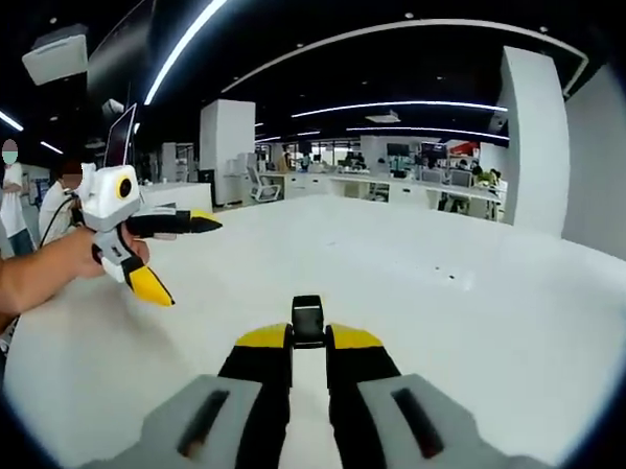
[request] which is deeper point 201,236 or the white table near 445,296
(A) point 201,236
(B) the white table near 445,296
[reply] A
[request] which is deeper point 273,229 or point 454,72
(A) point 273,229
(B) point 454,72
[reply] B
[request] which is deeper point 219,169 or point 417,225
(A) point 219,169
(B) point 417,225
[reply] A
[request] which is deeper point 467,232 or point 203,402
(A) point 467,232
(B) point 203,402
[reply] A
